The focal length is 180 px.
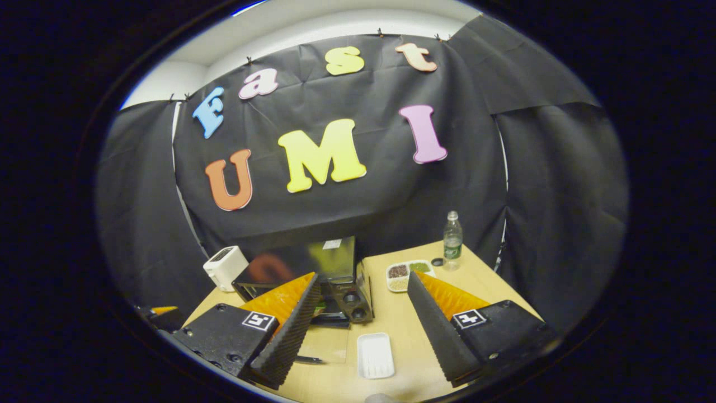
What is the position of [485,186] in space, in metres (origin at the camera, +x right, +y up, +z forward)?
(0.581, 0.101, 0.677)

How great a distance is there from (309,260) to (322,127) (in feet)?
1.880

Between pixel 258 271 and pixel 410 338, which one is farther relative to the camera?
pixel 258 271

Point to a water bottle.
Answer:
(452,233)

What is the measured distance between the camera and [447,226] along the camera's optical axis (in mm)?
478

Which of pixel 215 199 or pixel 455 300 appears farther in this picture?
pixel 215 199

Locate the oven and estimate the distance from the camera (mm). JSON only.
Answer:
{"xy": [335, 274], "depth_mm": 340}

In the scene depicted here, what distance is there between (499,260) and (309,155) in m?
1.178

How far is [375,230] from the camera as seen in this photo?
2.432ft

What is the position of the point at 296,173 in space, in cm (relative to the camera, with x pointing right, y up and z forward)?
(-26.4, 14.9, 70.6)

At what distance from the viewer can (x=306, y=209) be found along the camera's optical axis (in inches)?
28.76

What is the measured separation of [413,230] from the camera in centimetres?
74.0

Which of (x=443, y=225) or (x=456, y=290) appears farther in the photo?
(x=443, y=225)

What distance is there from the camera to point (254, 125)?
643mm

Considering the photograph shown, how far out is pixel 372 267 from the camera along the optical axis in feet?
1.994

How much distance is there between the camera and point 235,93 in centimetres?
58.1

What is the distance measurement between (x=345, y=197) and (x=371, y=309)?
48.4 centimetres

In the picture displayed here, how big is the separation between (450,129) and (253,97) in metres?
0.938

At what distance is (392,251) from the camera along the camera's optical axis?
2.500 ft

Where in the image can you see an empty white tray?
(375, 355)
